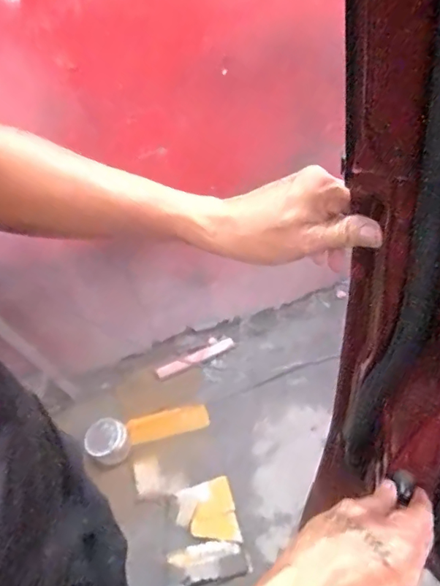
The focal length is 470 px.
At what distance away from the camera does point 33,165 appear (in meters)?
0.381

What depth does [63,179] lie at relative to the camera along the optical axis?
15.15 inches

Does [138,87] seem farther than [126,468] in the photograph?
No

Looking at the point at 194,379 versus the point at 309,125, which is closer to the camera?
the point at 309,125

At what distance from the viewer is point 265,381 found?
4.916 ft

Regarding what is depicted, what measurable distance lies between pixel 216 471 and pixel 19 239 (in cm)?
80.4

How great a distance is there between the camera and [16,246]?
115.3 cm

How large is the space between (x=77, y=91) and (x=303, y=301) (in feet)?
3.415

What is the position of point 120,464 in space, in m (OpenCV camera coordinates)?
(-0.269, 0.466, 1.309)

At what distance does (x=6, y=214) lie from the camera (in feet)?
1.266

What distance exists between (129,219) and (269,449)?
1.115 metres

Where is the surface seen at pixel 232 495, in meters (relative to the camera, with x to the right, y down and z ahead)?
(0.033, 0.538, 1.281)

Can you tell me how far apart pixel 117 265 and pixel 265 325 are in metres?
0.631

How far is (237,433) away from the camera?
4.593 ft

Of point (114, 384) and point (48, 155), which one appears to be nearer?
point (48, 155)

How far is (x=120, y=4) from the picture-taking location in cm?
85.7

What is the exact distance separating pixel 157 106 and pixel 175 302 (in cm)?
59.6

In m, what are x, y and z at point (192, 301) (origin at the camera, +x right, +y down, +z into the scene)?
(-0.081, 0.026, 1.405)

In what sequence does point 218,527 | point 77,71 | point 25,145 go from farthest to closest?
point 218,527 > point 77,71 > point 25,145

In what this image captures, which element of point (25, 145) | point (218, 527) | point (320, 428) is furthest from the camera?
point (320, 428)

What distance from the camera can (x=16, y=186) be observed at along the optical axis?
379 mm

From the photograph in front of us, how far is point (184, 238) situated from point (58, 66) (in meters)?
0.689

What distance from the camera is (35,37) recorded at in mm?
843
